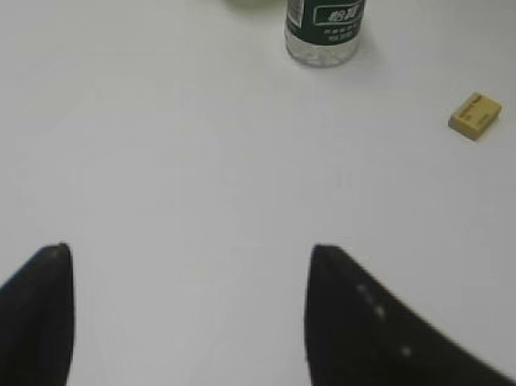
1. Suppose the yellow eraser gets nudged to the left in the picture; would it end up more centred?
Yes
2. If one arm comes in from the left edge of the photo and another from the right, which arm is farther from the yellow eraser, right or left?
Left
